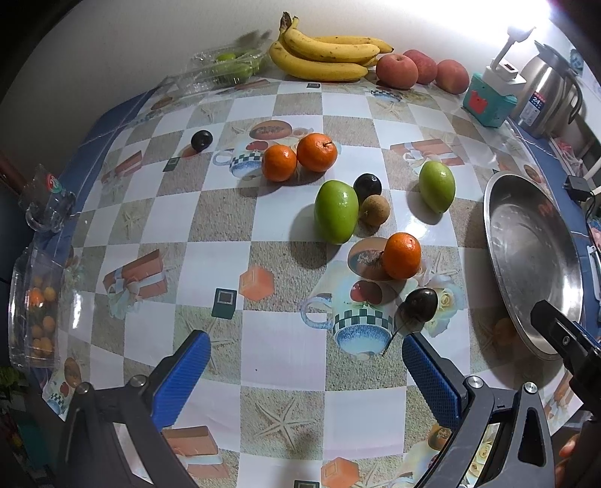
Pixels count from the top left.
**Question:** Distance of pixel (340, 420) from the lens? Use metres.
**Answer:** I'd say 0.148 metres.

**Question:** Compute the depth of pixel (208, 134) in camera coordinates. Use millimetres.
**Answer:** Roughly 235 millimetres from the viewpoint.

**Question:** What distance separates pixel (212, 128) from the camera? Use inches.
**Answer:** 10.2 inches, roughly.

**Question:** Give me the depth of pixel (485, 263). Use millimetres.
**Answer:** Approximately 185 millimetres.

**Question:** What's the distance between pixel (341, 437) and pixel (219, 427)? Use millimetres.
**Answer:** 99 millimetres or so.

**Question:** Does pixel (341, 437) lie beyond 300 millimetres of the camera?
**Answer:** no

